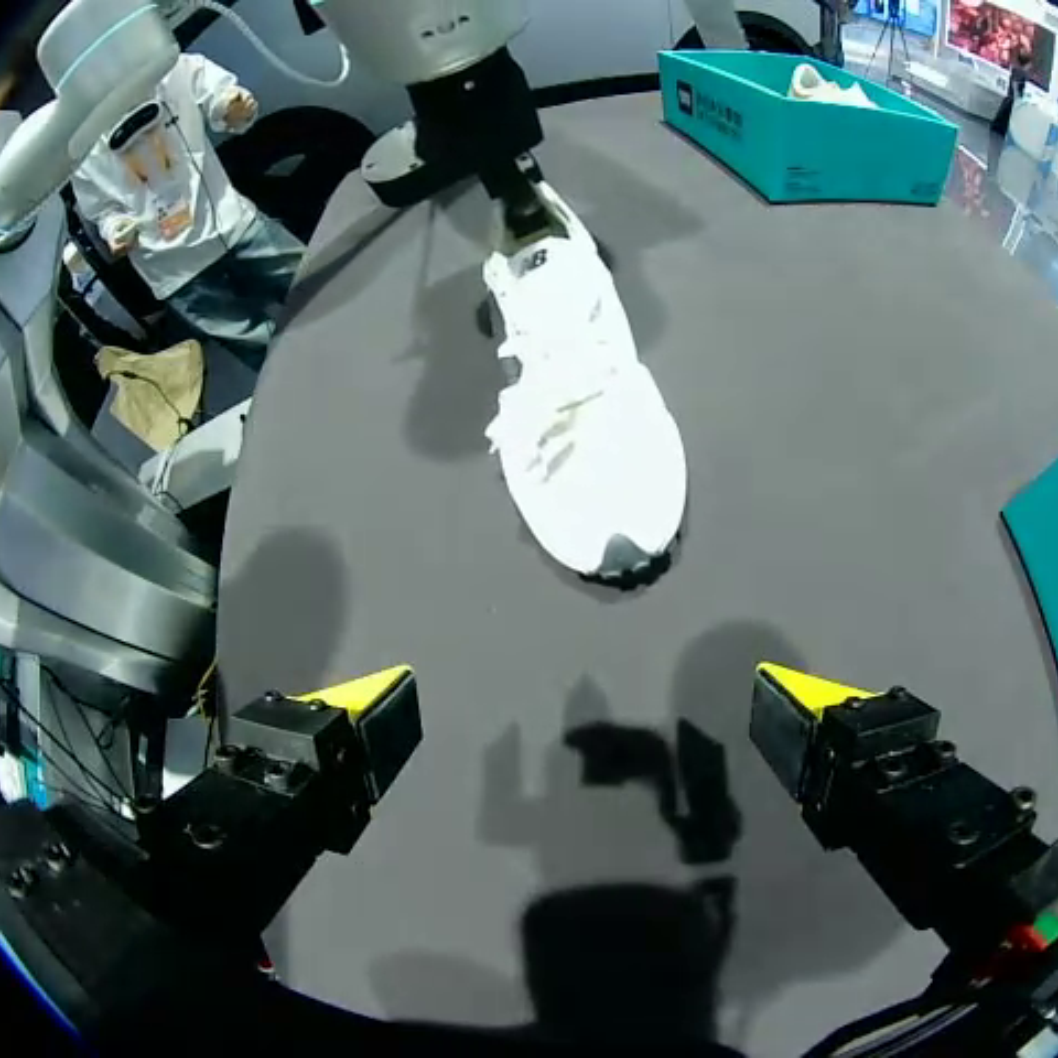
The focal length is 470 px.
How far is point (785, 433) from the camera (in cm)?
29.4
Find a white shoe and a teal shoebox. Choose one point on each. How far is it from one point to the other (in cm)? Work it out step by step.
White shoe: pixel (583, 435), depth: about 24.8 cm
Teal shoebox: pixel (803, 153), depth: about 36.2 cm
Gap across the image: about 42.7 cm
Depth gap = 36.2 - 24.8 = 11.4 cm
Straight-line distance = sqrt(gap across the image^2 + depth gap^2) = sqrt(42.7^2 + 11.4^2) = 44.2 cm
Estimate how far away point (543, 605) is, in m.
0.268
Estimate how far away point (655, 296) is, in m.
0.370
